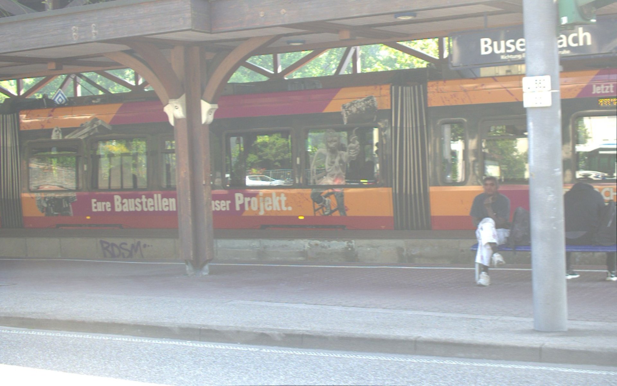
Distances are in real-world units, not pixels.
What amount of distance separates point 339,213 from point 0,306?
1168 cm

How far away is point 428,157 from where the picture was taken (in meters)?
21.7

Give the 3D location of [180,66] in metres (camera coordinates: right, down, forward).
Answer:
(-1.72, -1.66, 14.96)

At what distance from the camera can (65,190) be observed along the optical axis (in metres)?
27.0

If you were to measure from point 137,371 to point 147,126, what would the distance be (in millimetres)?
17110

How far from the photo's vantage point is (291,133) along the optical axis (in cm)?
2334

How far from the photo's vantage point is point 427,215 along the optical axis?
21806 mm

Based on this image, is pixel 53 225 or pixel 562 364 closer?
pixel 562 364

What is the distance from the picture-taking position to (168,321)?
10514mm

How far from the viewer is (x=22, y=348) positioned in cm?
967

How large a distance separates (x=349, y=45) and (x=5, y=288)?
561cm

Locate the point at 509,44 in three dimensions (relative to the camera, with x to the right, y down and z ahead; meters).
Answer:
(2.28, -1.61, 12.35)

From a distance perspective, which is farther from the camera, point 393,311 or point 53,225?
point 53,225

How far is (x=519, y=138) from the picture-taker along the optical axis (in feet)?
74.9

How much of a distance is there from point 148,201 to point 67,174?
16.6 ft

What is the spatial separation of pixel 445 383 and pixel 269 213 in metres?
15.8

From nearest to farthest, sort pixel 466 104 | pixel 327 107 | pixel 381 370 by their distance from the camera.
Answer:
pixel 381 370 → pixel 466 104 → pixel 327 107

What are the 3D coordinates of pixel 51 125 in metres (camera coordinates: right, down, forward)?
(-6.26, -1.54, 27.03)

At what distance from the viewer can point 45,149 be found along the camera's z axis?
30235 millimetres

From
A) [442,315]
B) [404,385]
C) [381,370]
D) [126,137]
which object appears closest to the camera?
[404,385]

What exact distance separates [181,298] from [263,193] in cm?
1117

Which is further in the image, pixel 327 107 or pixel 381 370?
pixel 327 107

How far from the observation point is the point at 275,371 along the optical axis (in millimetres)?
8456
